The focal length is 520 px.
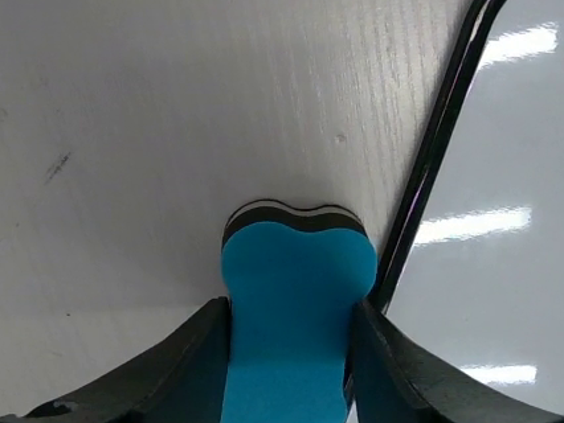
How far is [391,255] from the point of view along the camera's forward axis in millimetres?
149

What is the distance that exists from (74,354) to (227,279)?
68 millimetres

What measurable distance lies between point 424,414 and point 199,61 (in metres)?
0.102

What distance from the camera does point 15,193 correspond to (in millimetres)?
146

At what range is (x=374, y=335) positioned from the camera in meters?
0.111

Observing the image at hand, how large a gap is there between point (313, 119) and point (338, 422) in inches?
3.42

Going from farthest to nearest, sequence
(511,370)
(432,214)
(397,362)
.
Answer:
(511,370) → (432,214) → (397,362)

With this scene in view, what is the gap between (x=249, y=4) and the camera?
0.131 metres

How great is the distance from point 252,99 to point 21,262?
83 millimetres

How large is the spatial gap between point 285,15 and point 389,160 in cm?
4.7

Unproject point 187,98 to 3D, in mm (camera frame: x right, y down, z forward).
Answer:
(-25, -29, 139)

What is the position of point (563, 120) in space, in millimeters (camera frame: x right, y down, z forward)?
(76, -24, 139)

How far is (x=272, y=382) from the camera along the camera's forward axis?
0.142m

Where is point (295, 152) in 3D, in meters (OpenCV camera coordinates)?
(0.004, -0.016, 0.144)

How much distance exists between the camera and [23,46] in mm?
133

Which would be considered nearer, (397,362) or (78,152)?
(397,362)

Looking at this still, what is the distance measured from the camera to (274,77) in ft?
0.450

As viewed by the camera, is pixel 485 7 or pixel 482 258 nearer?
pixel 485 7

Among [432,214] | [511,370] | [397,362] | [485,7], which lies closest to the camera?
[397,362]

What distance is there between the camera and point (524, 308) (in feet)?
0.523

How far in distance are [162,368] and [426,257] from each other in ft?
0.289

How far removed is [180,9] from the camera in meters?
0.131

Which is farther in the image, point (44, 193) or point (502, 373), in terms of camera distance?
point (502, 373)
